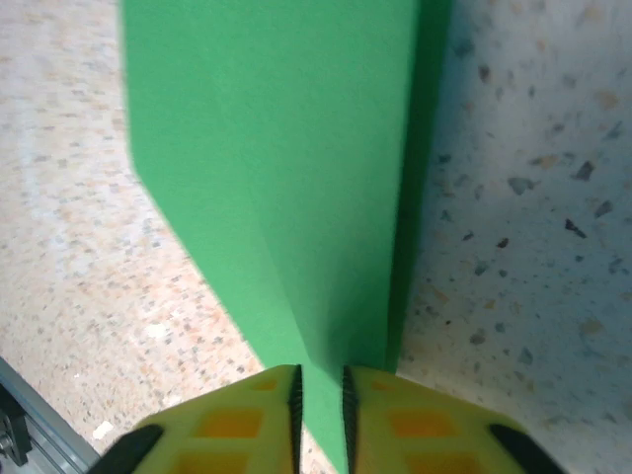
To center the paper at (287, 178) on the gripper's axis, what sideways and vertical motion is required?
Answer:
Left by 9 mm, up by 43 mm
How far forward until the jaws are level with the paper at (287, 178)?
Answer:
26 mm
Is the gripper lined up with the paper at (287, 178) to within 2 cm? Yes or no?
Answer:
No
